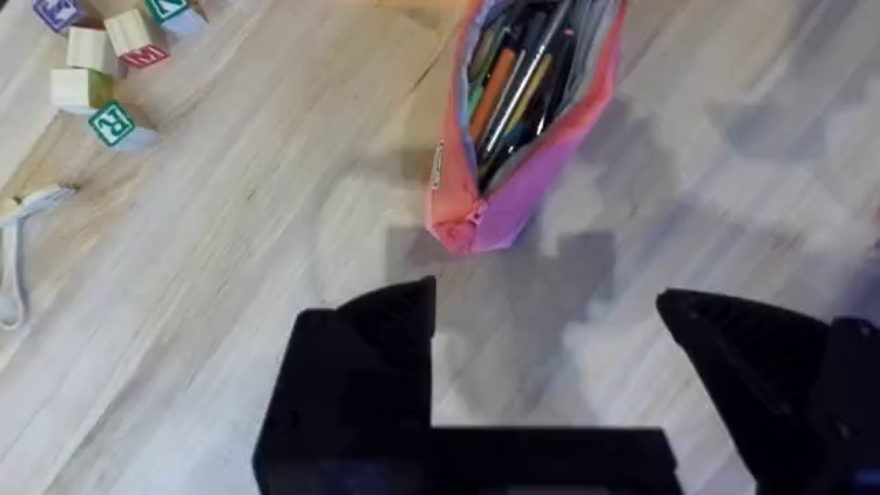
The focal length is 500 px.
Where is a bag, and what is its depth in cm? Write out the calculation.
Location: (516, 165)
Opposite edges: (446, 108), (585, 134)
Span in the image = √((585 - 446)² + (134 - 108)²) = 141 px
True span ≈ 10.1 cm
Depth = focal length · true span / span in the image = 500 · 10.1 / 141 = 35.8 cm
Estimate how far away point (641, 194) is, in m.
0.42
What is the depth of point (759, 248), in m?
0.42
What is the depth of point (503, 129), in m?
0.38
